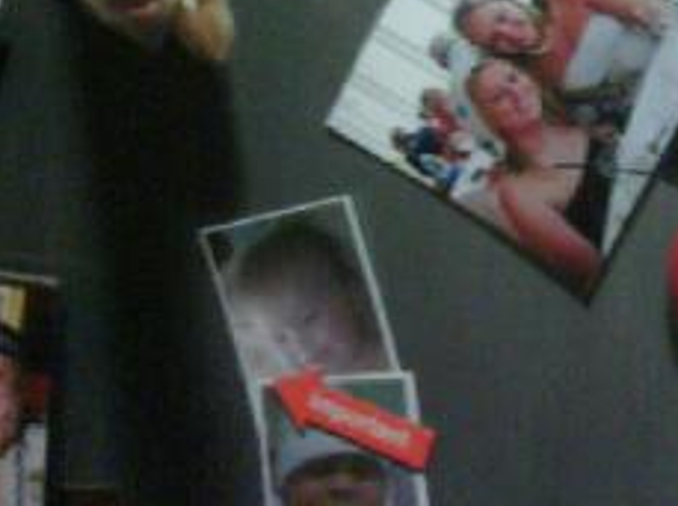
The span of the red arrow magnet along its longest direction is 3.0 inches.
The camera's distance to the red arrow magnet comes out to 41.2 inches.
